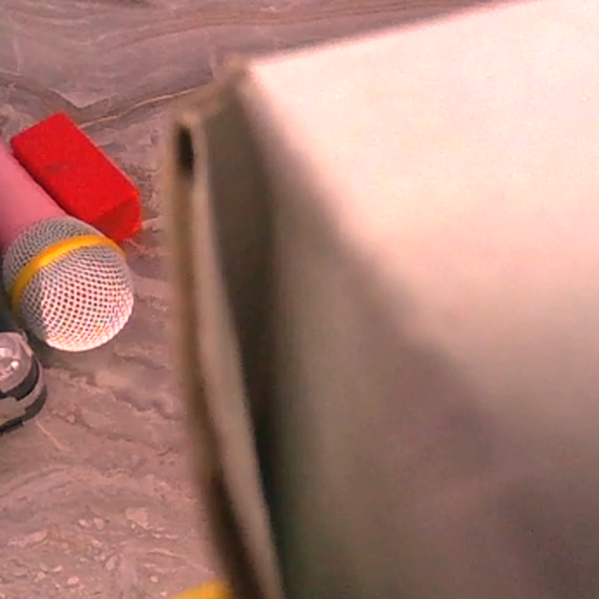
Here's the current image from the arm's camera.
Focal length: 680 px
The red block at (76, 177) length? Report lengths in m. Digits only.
0.068

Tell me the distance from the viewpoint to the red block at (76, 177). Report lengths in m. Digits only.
0.306

